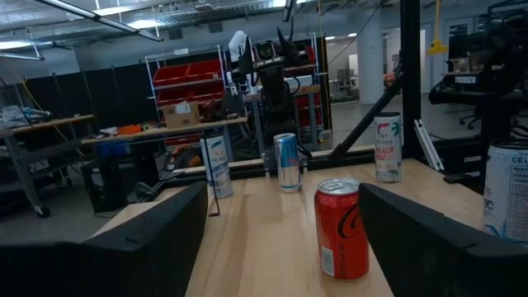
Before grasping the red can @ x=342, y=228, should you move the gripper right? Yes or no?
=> Yes
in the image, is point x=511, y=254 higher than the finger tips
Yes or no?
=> No
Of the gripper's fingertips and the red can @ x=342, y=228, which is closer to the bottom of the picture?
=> The red can @ x=342, y=228
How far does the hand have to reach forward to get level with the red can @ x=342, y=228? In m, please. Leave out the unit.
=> 0.168
